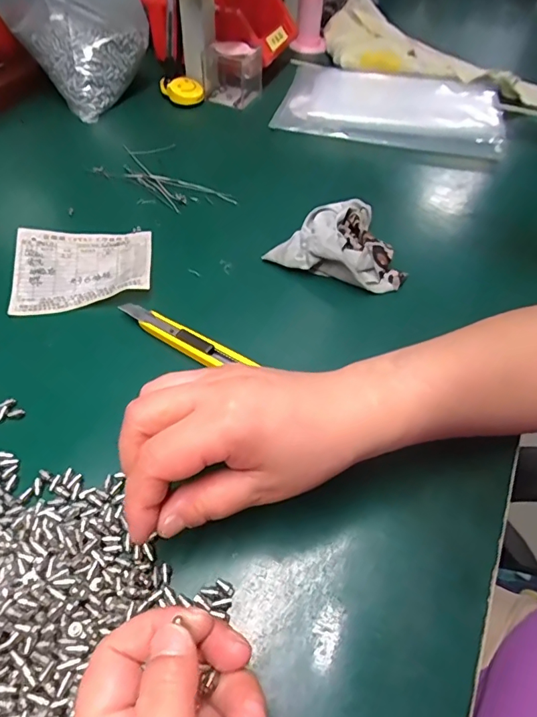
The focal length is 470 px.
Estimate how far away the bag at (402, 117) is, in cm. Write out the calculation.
Endpoints: (283, 99), (505, 128)
Actual size ≈ 27.8 cm
Apparent size = √((505 − 283)² + (128 − 99)²) = 224 px
Distance = focal length × actual size ÷ apparent size = 470 × 27.8 ÷ 224 = 58.3 cm
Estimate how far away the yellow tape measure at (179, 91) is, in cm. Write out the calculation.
Endpoints: (160, 91), (204, 91)
Actual size ≈ 5.5 cm
Apparent size = 204 − 160 = 44 px
Distance = focal length × actual size ÷ apparent size = 470 × 5.5 ÷ 44 = 58.8 cm
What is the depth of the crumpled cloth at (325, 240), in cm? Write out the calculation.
Endpoints: (268, 250), (398, 288)
Actual size ≈ 11.5 cm
Apparent size = √((398 − 268)² + (288 − 250)²) = 135 px
Distance = focal length × actual size ÷ apparent size = 470 × 11.5 ÷ 135 = 40.0 cm
